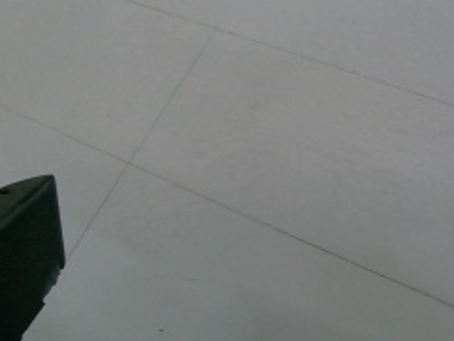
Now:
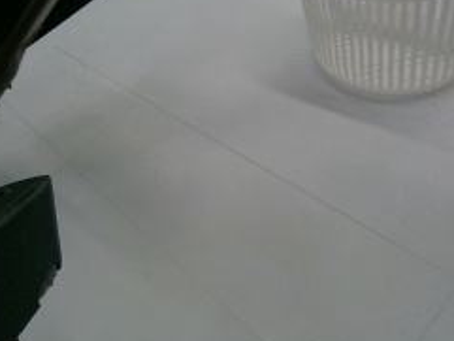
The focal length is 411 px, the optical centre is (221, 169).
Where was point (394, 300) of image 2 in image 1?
[160, 57]
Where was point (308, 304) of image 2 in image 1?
[77, 78]
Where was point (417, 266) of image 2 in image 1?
[179, 26]
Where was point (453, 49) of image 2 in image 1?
out of view
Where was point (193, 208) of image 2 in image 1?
out of view
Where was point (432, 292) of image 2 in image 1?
[193, 44]
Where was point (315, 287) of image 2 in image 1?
[84, 62]
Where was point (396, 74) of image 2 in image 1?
out of view
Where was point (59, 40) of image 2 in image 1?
out of view
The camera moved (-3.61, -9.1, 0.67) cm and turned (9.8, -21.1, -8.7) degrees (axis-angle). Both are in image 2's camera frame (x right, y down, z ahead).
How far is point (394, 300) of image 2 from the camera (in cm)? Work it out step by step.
Match in image 1: (160, 57)
Lens distortion: small
Without the rotation = (160, 57) rotated by (-9.8, 21.1, 8.7) degrees = (325, 133)
Disparity in y = 133 - 300 = -167 px
Pixels from centre = 133 - 169 = -36 px
Depth = (focal length × move down - pixels from centre × move ahead) / disparity = (411 × (-9.1) - (-36) × 0.67) / (-167) = (-3740.1 - (-24.12)) / (-167) = -3715.98 / (-167) = 22.3 cm
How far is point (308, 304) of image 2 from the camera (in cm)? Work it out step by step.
Match in image 1: (77, 78)
Lens distortion: small
Without the rotation = (77, 78) rotated by (-9.8, 21.1, 8.7) degrees = (244, 145)
Disparity in y = 145 - 304 = -159 px
Pixels from centre = 145 - 169 = -24 px
Depth = (focal length × move down - pixels from centre × move ahead) / disparity = (411 × (-9.1) - (-24) × 0.67) / (-159) = (-3740.1 - (-16.08)) / (-159) = -3724.02 / (-159) = 23.4 cm
